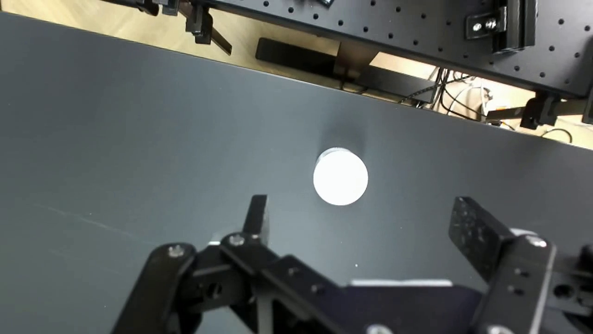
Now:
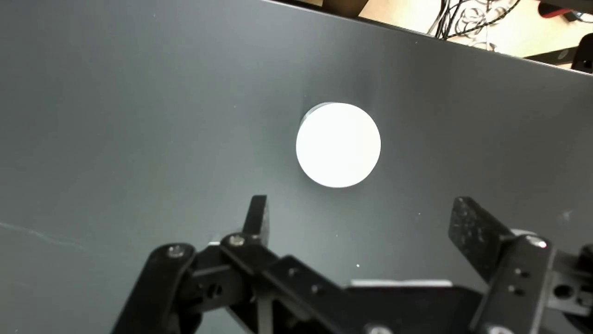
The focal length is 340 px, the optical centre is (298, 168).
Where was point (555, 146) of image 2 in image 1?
[501, 183]
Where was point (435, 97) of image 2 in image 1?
[412, 145]
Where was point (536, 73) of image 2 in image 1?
[485, 131]
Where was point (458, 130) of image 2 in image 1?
[429, 169]
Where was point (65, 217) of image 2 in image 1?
[147, 220]
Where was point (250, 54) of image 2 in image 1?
[284, 112]
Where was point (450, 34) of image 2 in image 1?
[452, 81]
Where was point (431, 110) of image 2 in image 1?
[410, 154]
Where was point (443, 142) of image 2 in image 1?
[418, 177]
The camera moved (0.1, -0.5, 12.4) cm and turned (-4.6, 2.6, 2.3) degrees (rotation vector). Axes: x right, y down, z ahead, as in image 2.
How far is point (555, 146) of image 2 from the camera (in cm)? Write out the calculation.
Same point in image 1: (501, 183)
Lens distortion: small
With the camera's turn undone = (501, 183) rotated by (4.6, -2.6, -2.3) degrees = (481, 148)
Parallax in x = 481 - 555 = -74 px
Pixels from centre = 481 - 298 = 183 px
Depth = (focal length · move right - pixels from centre · move ahead) / parallax = (340 · 0.1 - 183 · 12.4) / (-74) = (34 - 2269.2) / (-74) = -2235.2 / (-74) = 30.2 cm
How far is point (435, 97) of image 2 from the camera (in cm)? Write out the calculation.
Same point in image 1: (412, 145)
Lens distortion: small
With the camera's turn undone = (412, 145) rotated by (4.6, -2.6, -2.3) degrees = (394, 114)
Parallax in x = 394 - 435 = -41 px
Pixels from centre = 394 - 298 = 96 px
Depth = (focal length · move right - pixels from centre · move ahead) / parallax = (340 · 0.1 - 96 · 12.4) / (-41) = (34 - 1190.4) / (-41) = -1156.4 / (-41) = 28.2 cm
